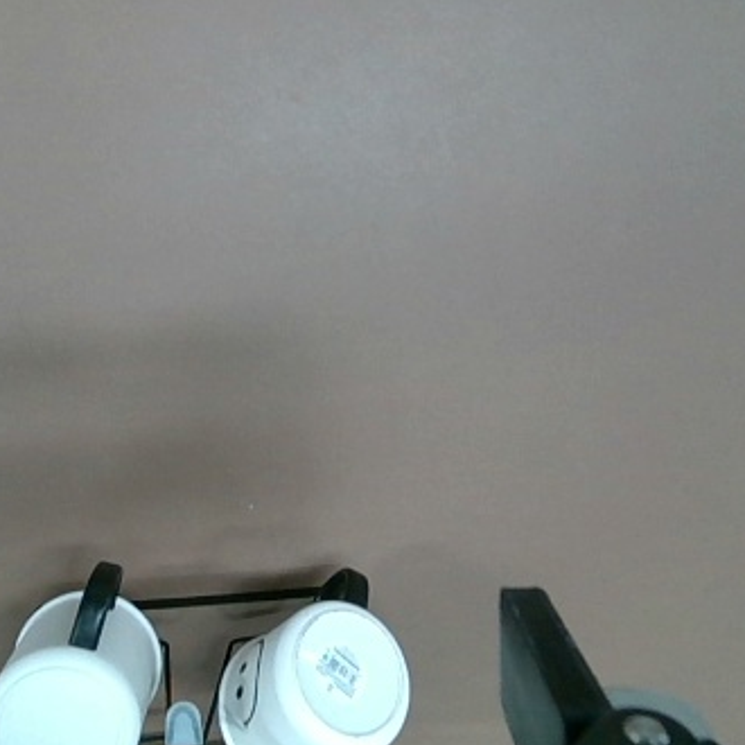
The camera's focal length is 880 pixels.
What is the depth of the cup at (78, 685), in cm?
48.3
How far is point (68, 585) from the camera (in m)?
0.618
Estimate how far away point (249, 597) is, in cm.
62.3
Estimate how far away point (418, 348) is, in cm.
61.7
